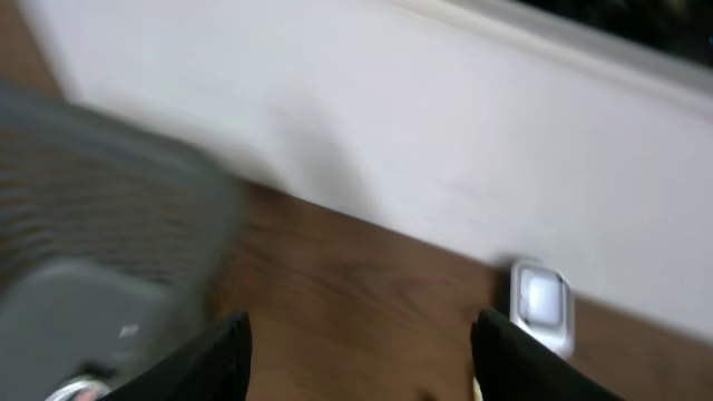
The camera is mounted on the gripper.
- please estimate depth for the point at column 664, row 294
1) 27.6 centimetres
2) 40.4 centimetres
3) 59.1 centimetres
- 3) 59.1 centimetres
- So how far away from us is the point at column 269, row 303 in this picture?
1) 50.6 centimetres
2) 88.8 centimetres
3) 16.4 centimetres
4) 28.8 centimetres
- 1) 50.6 centimetres
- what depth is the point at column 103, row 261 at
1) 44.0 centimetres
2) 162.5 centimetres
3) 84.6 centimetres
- 1) 44.0 centimetres
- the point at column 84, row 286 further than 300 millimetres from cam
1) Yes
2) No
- 1) Yes
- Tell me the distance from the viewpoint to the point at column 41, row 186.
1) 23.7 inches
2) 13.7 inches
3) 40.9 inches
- 2) 13.7 inches
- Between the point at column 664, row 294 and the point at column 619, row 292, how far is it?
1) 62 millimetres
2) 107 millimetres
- 1) 62 millimetres
